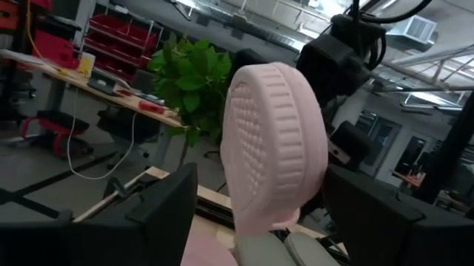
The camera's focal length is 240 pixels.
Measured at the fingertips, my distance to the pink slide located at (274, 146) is 2.3 cm.
